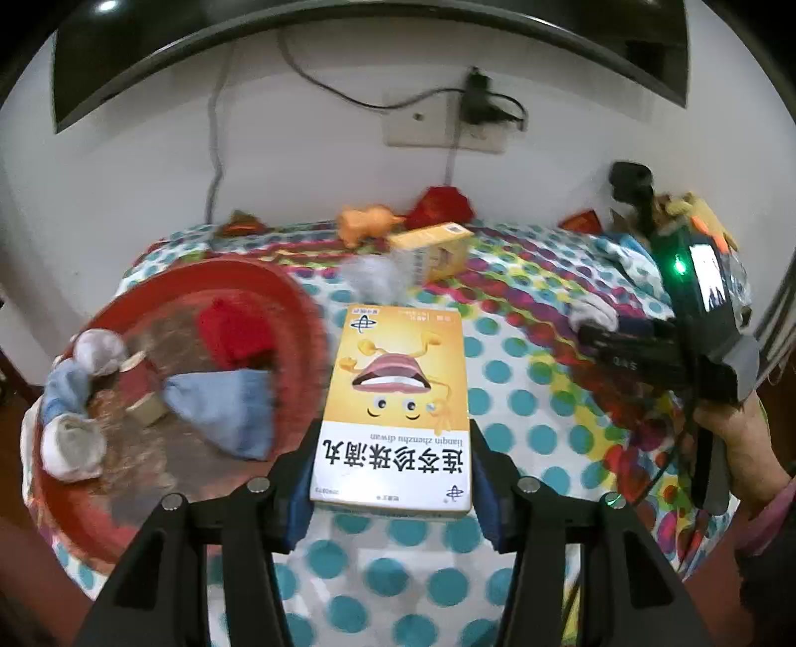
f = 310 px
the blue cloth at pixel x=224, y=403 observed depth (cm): 16
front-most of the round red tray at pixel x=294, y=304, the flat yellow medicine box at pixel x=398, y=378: flat yellow medicine box
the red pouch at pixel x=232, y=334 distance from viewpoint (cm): 20
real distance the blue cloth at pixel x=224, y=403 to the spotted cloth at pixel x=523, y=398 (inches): 8
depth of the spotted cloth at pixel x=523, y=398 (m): 0.22
